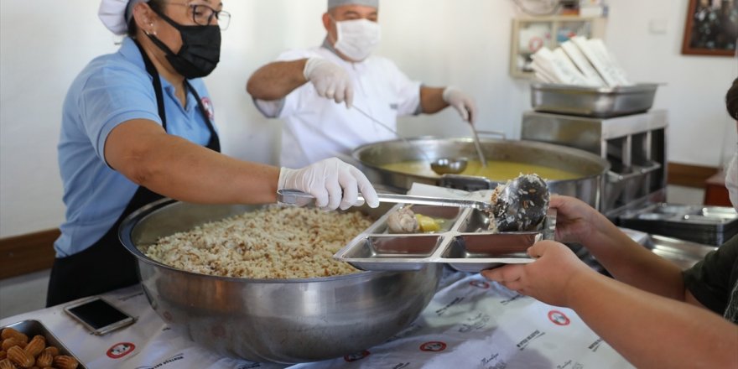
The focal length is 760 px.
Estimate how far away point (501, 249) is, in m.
1.346
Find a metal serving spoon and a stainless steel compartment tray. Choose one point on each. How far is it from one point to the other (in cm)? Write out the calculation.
Metal serving spoon: at (503, 202), depth ≈ 137.2 cm
Stainless steel compartment tray: at (443, 244), depth ≈ 130.6 cm
Gap in the image plane ≈ 13.6 cm
Depth gap = 137.2 - 130.6 = 6.6 cm
Distance = sqrt(gap in the image plane^2 + depth gap^2) = sqrt(13.6^2 + 6.6^2) = 15.1 cm
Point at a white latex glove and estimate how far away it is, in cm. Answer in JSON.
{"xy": [330, 184], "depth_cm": 133.4}
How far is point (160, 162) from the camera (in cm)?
136.5
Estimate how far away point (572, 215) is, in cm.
155.2
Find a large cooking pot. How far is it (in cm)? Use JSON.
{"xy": [272, 302], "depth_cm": 122.8}
